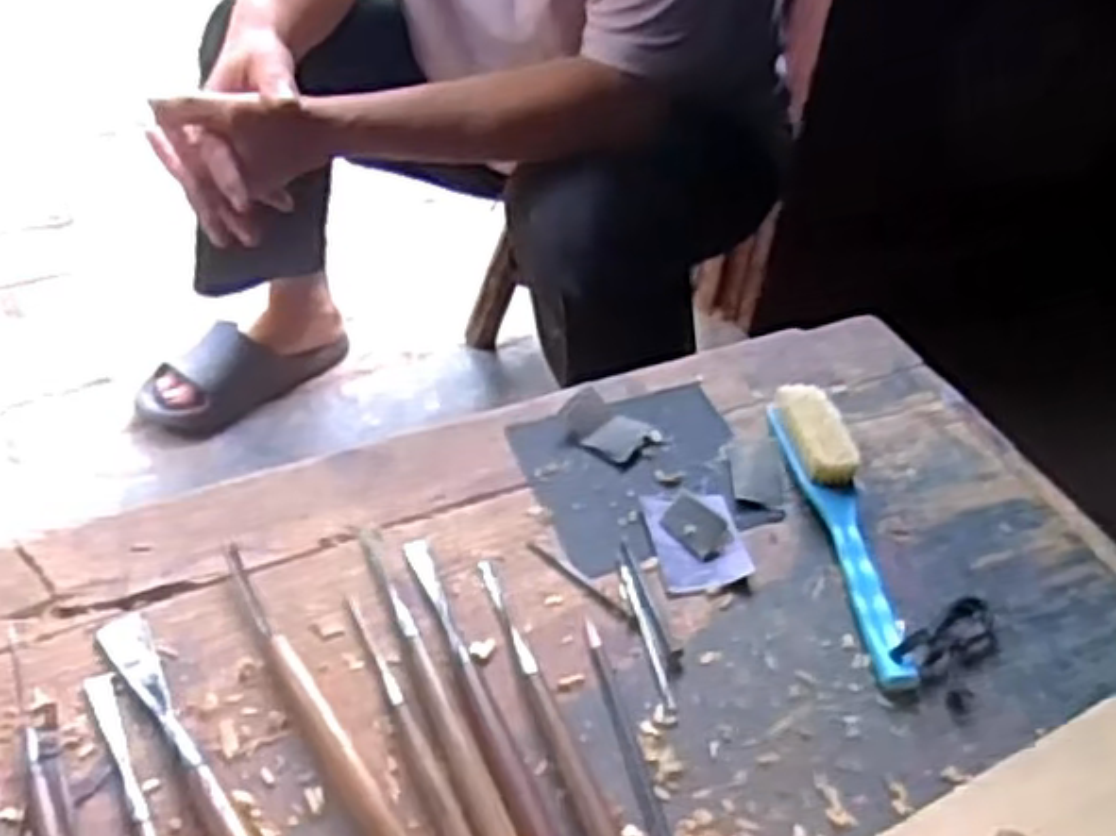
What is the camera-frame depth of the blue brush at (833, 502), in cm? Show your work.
Opposite edges: (791, 386), (919, 688)
Real span across the line of sight ≈ 20.1 cm
Span in the image = √((919 - 791)² + (688 - 386)²) = 328 px
Focal length ≈ 1230 px
Depth = focal length × real span / span in the image = 1230 × 20.1 / 328 = 75.4 cm
